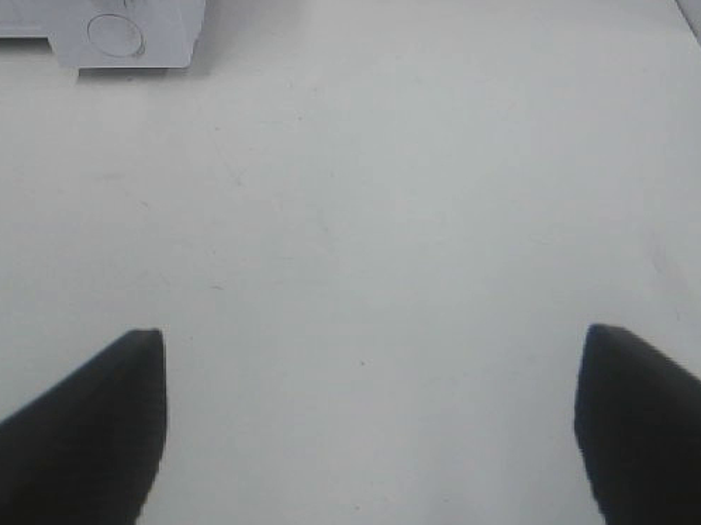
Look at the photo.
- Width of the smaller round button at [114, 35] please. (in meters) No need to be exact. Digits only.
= 0.04
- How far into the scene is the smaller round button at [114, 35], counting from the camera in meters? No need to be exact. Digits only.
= 0.48
